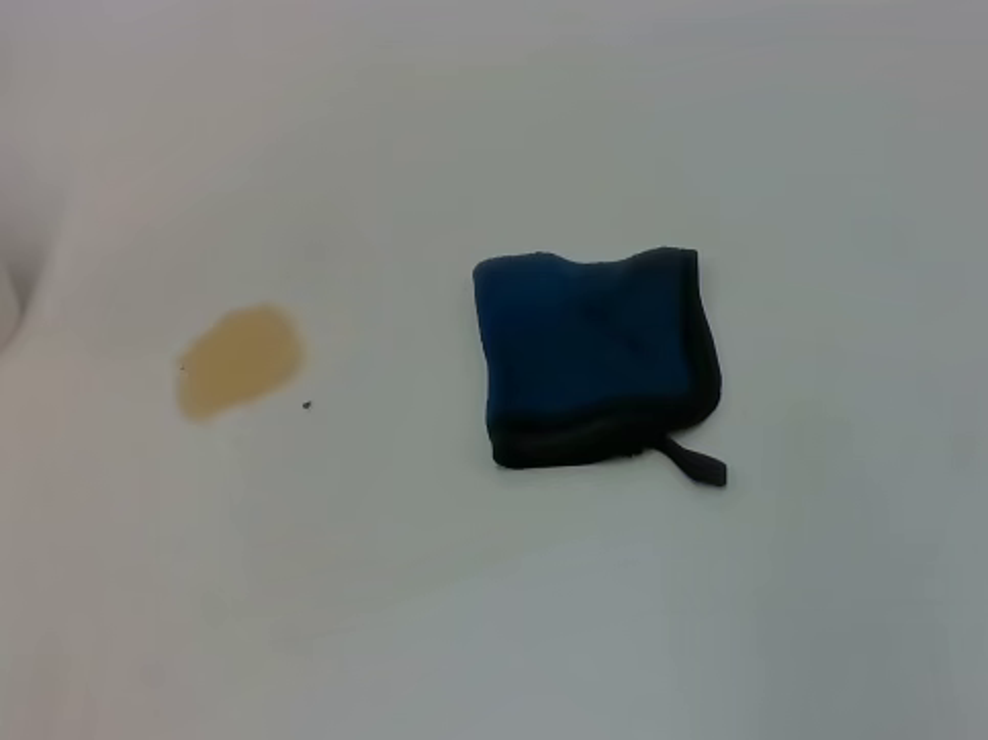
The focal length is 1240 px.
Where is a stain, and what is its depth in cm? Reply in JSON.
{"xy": [248, 356], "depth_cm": 60.6}
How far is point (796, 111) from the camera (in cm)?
68.2
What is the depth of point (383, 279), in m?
0.630
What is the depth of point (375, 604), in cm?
52.6
